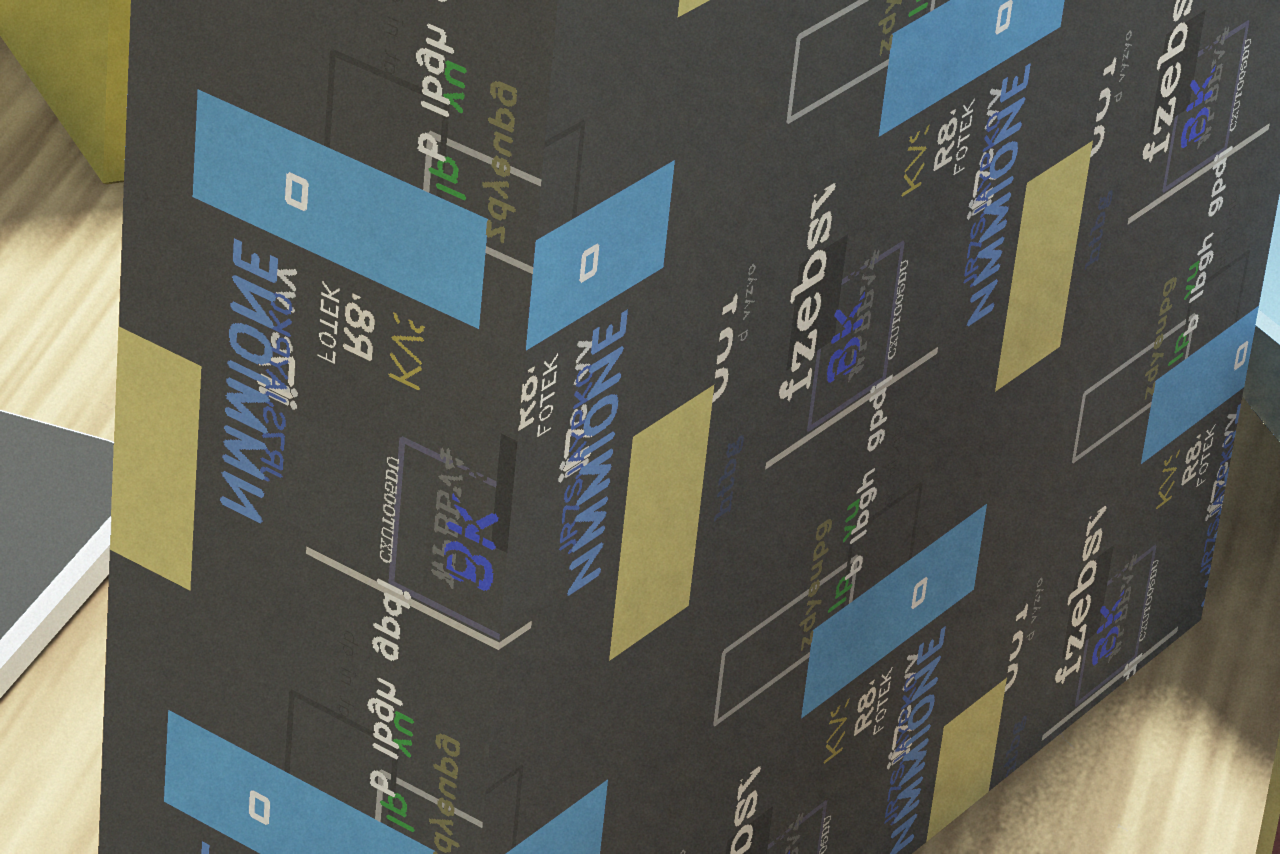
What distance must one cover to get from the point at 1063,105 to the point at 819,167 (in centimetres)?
5.7

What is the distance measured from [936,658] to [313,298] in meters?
0.13

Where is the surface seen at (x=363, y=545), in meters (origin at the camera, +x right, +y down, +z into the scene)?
(-0.030, 0.013, 0.520)

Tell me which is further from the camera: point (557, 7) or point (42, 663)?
point (42, 663)

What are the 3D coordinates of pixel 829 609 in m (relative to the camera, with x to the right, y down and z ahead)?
(0.023, 0.022, 0.579)

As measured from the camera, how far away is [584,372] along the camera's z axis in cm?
50.6

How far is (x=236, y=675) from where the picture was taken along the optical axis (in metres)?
0.54

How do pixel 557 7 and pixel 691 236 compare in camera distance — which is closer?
pixel 557 7

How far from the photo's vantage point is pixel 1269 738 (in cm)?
66.1

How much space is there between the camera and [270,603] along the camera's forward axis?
533mm

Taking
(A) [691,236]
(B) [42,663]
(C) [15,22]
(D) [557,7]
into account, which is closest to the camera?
(D) [557,7]

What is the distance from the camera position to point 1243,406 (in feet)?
2.42

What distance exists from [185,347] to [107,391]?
18.8 centimetres

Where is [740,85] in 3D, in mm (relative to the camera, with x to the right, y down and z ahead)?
(11, -37, 510)

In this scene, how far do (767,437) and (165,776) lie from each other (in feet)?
0.27

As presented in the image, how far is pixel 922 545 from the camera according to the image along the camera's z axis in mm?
594

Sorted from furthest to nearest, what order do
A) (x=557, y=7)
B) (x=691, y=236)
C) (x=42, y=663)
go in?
(x=42, y=663) > (x=691, y=236) > (x=557, y=7)

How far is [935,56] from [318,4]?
3.37 inches

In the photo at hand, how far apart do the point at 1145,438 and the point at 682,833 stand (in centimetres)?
10.6

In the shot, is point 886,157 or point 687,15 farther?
point 886,157

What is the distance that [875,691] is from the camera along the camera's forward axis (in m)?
0.60

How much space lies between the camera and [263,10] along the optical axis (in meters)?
0.50

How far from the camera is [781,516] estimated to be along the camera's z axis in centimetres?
55.8
